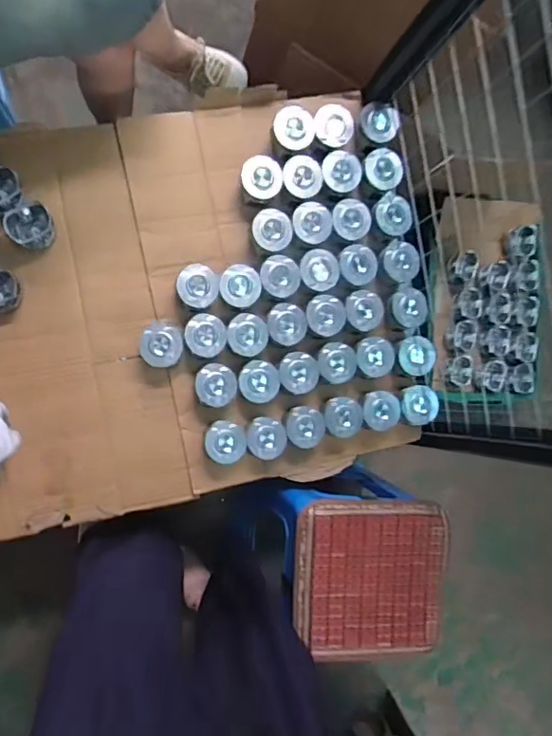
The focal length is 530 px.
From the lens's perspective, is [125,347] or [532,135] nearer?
[532,135]

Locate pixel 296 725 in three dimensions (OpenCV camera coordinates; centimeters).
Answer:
(2.2, 41.0, 57.3)

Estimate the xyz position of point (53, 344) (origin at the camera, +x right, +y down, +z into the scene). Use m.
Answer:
(-0.401, -0.039, 0.919)

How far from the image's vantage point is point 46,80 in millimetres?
1238

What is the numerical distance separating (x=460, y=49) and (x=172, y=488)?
32.23 inches

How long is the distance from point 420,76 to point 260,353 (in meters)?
0.514

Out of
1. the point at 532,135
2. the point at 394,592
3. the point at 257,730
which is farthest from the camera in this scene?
the point at 394,592

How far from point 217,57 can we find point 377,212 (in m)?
0.466

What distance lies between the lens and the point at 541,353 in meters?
1.353

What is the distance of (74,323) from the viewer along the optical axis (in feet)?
3.040

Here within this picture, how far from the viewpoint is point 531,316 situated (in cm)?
136.0

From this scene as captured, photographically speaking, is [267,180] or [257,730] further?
[267,180]

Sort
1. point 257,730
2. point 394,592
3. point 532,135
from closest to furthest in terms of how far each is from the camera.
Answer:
point 257,730 < point 532,135 < point 394,592

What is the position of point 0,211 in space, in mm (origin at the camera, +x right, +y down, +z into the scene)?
(-455, -253, 854)

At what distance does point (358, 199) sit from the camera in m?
1.037

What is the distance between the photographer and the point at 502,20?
76.0 centimetres

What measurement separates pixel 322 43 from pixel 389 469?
1.012m

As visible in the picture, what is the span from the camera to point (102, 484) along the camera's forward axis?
91.6 centimetres

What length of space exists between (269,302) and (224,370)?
157mm

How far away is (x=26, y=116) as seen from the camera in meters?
1.267

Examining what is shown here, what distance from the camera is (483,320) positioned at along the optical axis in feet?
4.586
